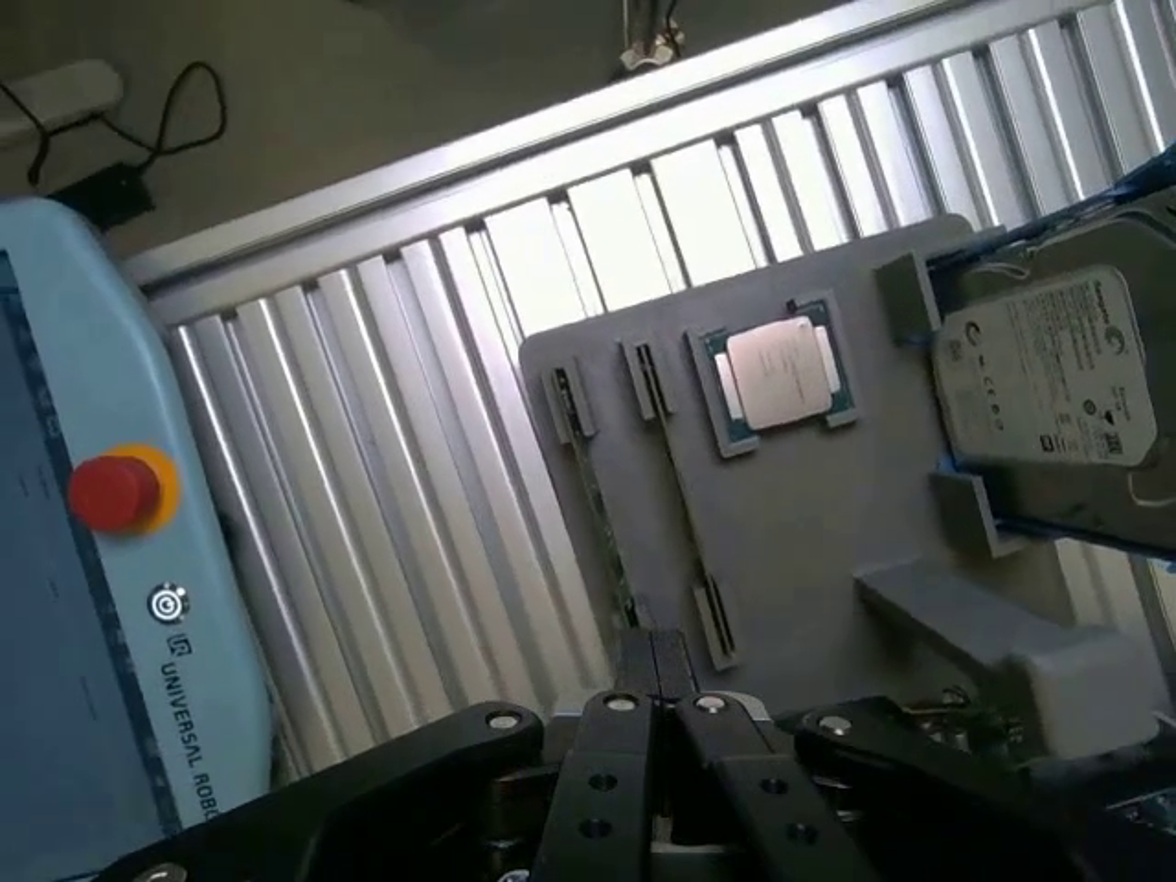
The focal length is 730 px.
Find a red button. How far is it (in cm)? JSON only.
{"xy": [113, 487], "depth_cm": 27.3}
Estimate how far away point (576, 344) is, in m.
0.322
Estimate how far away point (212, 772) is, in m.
0.299
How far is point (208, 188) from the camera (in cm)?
117.5
